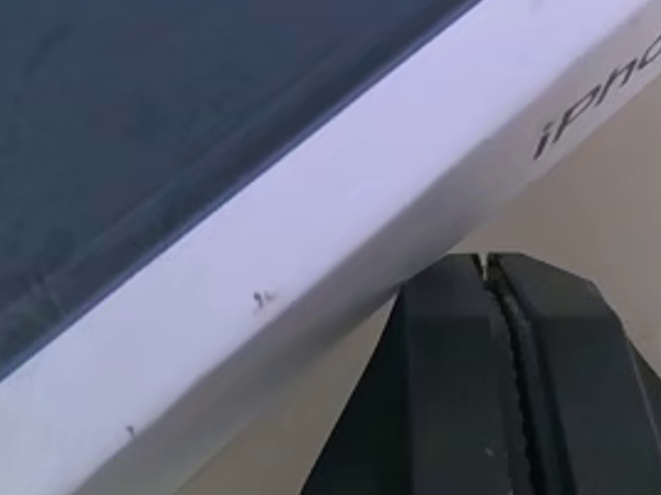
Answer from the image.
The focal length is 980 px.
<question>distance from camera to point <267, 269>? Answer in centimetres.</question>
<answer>Looks like 7.3 centimetres.</answer>
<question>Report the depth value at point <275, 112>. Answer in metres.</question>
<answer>Depth: 0.085 metres.</answer>
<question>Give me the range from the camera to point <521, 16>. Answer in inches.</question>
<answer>Depth: 3.1 inches.</answer>
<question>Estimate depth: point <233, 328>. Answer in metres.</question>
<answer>About 0.072 metres from the camera.</answer>
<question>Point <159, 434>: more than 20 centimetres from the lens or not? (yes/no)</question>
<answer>No</answer>
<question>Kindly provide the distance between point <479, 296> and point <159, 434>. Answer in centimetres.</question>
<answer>They're about 2.8 centimetres apart.</answer>
